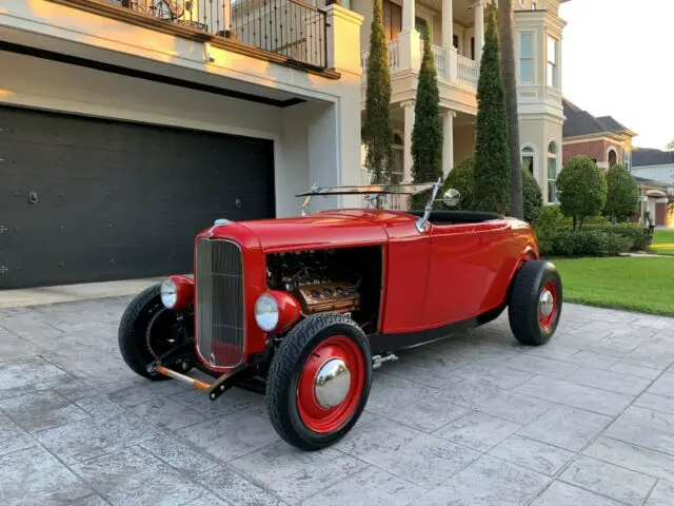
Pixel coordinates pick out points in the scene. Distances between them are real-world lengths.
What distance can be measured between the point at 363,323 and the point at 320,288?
44 cm

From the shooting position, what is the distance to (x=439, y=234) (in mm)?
3746

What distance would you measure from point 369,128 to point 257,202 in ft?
10.2

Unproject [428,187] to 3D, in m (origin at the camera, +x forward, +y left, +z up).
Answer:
(4.00, -0.71, 0.51)

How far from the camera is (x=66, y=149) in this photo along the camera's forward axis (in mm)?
7676

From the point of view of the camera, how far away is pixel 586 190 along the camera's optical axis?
46.0ft

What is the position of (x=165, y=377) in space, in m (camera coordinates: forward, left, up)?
(3.68, 1.23, -0.90)

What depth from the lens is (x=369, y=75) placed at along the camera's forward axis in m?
11.5

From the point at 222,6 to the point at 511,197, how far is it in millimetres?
6373

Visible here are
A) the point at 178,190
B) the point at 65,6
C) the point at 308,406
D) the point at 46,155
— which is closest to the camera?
the point at 308,406

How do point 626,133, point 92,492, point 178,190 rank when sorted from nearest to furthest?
1. point 92,492
2. point 178,190
3. point 626,133

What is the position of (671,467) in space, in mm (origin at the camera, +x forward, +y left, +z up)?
(2494, -1629, -1044)

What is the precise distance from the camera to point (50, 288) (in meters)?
7.41

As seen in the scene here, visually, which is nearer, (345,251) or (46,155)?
(345,251)

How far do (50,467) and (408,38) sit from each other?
13672mm

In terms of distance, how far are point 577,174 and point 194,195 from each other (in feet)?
34.6

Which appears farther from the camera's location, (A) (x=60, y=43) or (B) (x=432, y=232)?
(A) (x=60, y=43)

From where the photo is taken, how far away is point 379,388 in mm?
3598

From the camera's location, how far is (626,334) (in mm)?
5156

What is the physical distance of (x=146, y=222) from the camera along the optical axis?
8570 mm

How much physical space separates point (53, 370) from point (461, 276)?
322 centimetres

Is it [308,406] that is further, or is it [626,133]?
[626,133]

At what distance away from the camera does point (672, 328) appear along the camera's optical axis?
5395 millimetres
